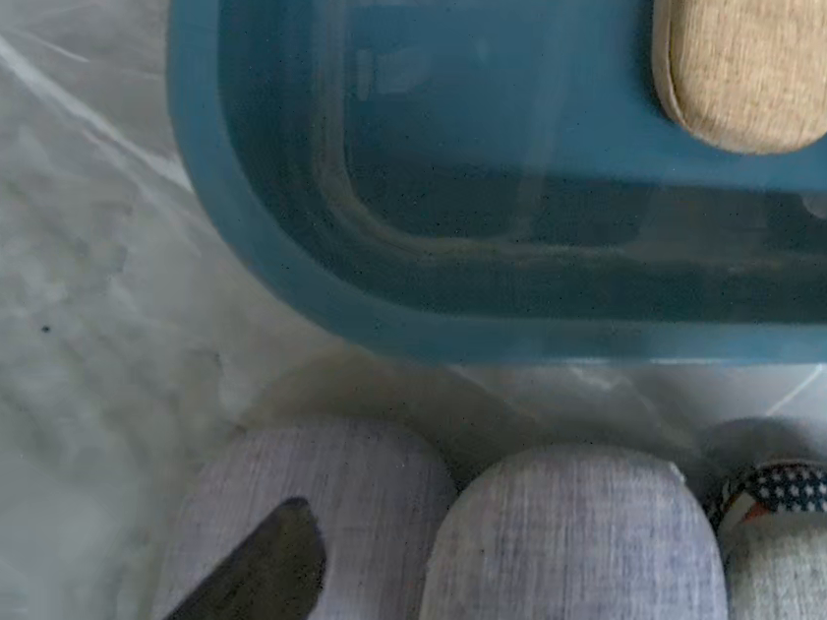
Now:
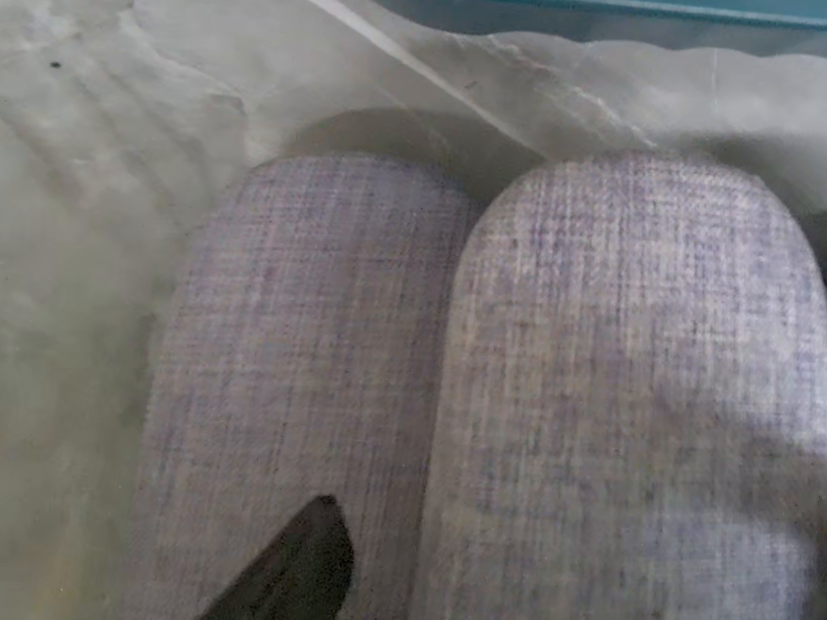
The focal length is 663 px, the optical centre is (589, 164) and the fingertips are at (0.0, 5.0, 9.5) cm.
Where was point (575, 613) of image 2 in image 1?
out of view
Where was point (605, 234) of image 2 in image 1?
[553, 541]
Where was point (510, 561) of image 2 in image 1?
out of view
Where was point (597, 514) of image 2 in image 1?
out of view
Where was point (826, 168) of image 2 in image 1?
[723, 385]
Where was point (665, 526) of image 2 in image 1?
out of view
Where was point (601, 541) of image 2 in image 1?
out of view
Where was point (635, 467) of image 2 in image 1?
out of view
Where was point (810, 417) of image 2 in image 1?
out of view
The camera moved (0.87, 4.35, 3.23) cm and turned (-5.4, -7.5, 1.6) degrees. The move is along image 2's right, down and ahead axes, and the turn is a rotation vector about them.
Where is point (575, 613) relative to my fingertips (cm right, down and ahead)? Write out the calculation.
Same point in image 1: out of view, so can't triangulate
Depth by eye ≈ 8.2 cm
Right of the camera ≈ -0.2 cm
Down from the camera ≈ 5.2 cm
From the fingertips = (right, down, depth) - fingertips = (-0.2, 5.2, 8.2) - (0.0, 5.0, 9.5) = (-0.2, 0.2, -1.3) cm
Between the fingers? yes
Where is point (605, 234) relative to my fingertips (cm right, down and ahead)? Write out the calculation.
Same point in image 1: (553, 541)
Lens distortion: small, but non-square pixels can throw off triangulation
Depth by eye ≈ 9.5 cm
Right of the camera = (x - centre x) · depth / focal length = (605 - 589) · 9.5 / 663 = 0.2 cm
Down from the camera = (y - centre y) · depth / focal length = (234 - 164) · 9.5 / 663 = 1.0 cm
From the fingertips = (right, down, depth) - fingertips = (0.2, 1.0, 9.5) - (0.0, 5.0, 9.5) = (0.2, -4.0, 0.0) cm
Between the fingers? no
